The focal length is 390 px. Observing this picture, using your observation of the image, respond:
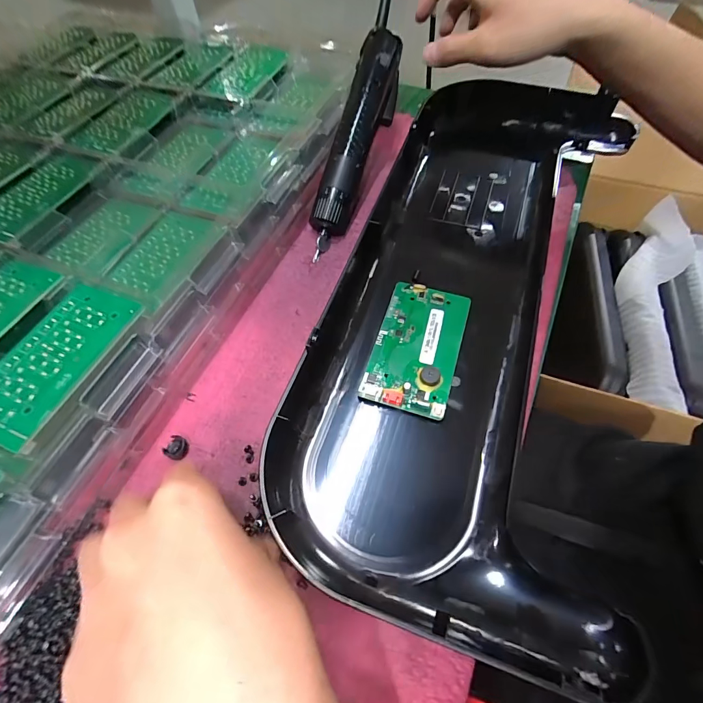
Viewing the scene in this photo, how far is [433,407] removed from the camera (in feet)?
0.856

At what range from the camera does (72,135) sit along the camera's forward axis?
1.215ft

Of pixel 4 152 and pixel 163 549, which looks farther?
pixel 4 152

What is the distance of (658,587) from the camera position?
1.033 ft

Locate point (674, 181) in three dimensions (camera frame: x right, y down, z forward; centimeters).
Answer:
(61.1, -32.0, 74.1)

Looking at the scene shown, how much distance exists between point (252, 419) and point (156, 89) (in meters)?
0.376

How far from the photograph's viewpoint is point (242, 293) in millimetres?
320

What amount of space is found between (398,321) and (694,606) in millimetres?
303

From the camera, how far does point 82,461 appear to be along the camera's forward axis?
0.232m

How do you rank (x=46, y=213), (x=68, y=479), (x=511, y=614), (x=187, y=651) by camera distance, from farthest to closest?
(x=46, y=213), (x=68, y=479), (x=511, y=614), (x=187, y=651)

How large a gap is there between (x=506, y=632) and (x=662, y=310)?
0.667m

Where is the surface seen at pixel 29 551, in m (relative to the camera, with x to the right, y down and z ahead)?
(-0.173, 0.108, 0.211)

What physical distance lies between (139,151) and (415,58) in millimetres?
317

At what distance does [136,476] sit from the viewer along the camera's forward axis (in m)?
0.255

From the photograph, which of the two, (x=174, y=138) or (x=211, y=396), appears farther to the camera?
(x=174, y=138)

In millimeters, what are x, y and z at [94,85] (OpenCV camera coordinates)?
(-279, -288, 425)

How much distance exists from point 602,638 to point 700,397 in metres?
0.597

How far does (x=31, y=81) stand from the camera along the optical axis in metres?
0.437

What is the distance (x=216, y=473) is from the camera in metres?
0.255

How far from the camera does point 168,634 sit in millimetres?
113

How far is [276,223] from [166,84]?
0.743ft

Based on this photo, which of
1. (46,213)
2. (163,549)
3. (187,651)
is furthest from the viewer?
(46,213)
